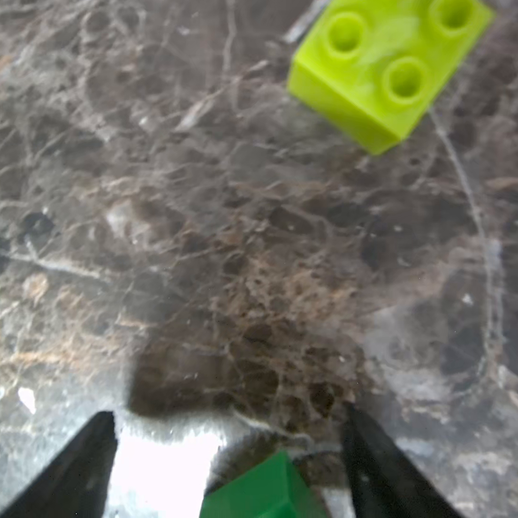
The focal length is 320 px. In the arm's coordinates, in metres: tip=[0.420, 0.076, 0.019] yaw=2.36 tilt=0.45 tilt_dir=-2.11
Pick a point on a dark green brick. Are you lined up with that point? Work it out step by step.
Dark green brick: pixel (263, 490)
Where the gripper would land: (230, 413)
Offset right in the image ≈ 0.011 m
Offset up in the image ≈ -0.015 m
Image right, in the arm's axes = (cos(yaw), sin(yaw)) = (cos(2.36), sin(2.36)) = (-0.710, 0.704)
Image up, in the arm's axes = (-sin(yaw), cos(yaw)) = (-0.704, -0.710)
Move = offset right × image right + offset up × image up = 0.011 × (-0.710, 0.704) + (-0.015) × (-0.704, -0.710) = (0.003, 0.018) m
Target = tip + move = (0.420, 0.076) + (0.003, 0.018) = (0.423, 0.094) m
Length of the move = √(0.003² + 0.018²) = 0.018 m
Lined up (within 0.02 m)? 0.018 < 0.02, so yes
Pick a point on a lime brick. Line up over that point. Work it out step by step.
Lime brick: pixel (390, 48)
Where the gripper would land: (230, 413)
Offset right in the image ≈ 0.038 m
Offset up in the image ≈ 0.092 m
Image right, in the arm's axes = (cos(yaw), sin(yaw)) = (cos(2.36), sin(2.36)) = (-0.710, 0.704)
Image up, in the arm's axes = (-sin(yaw), cos(yaw)) = (-0.704, -0.710)
Move = offset right × image right + offset up × image up = 0.038 × (-0.710, 0.704) + 0.092 × (-0.704, -0.710) = (-0.092, -0.039) m
Target = tip + move = (0.420, 0.076) + (-0.092, -0.039) = (0.328, 0.037) m
Length of the move = √((-0.092)² + (-0.039)²) = 0.100 m
Lined up already (within 0.02 m)? 0.100 ≥ 0.02, so no
